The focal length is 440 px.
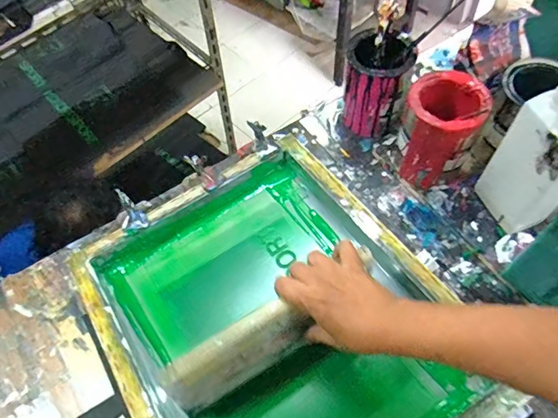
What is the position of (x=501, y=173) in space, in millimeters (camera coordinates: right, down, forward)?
(318, -51, 622)

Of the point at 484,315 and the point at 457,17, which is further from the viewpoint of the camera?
the point at 457,17

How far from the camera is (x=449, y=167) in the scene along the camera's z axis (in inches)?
27.07

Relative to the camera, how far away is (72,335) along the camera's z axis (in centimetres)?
64.1

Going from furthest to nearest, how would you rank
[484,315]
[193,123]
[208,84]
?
[193,123], [208,84], [484,315]

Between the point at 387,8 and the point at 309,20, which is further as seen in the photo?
the point at 309,20

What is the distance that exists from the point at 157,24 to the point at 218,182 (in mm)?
1188

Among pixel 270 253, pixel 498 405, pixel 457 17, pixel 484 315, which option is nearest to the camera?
pixel 484 315

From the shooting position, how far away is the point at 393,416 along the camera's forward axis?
0.516m

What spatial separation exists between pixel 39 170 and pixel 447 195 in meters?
1.125

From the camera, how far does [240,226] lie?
0.691 m

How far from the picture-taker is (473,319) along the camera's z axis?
1.259ft

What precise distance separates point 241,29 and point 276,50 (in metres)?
0.222

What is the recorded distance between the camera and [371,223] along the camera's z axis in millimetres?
616

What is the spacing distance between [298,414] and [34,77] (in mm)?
1353

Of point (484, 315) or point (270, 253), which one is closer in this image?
point (484, 315)

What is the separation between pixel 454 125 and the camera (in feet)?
1.914

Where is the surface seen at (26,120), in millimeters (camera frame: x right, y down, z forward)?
(-812, -286, 1418)

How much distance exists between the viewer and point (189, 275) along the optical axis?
0.656 metres

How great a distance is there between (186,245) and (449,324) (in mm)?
419

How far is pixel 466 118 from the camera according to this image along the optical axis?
580 millimetres

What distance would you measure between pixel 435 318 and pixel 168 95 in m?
1.197

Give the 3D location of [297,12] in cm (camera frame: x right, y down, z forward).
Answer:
(7.9, -84.8, 190.8)
